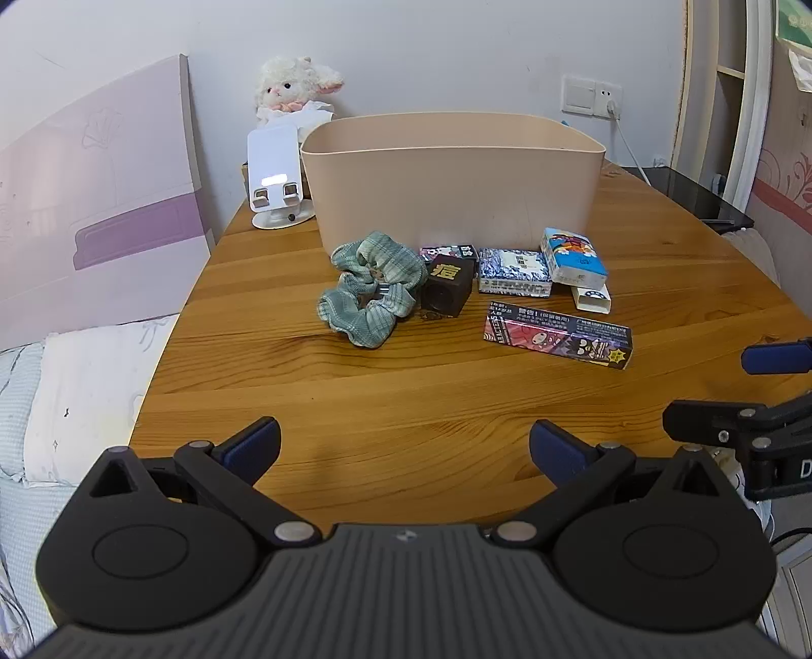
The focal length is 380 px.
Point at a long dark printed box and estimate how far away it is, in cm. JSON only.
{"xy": [559, 335], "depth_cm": 25.6}
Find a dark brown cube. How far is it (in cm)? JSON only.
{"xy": [445, 287], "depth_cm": 29.4}
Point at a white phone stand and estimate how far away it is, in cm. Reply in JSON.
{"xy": [274, 178], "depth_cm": 42.4}
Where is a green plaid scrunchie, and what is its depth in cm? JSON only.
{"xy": [373, 287], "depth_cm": 29.8}
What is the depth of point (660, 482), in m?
0.068
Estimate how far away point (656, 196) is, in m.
0.544
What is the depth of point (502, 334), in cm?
27.5
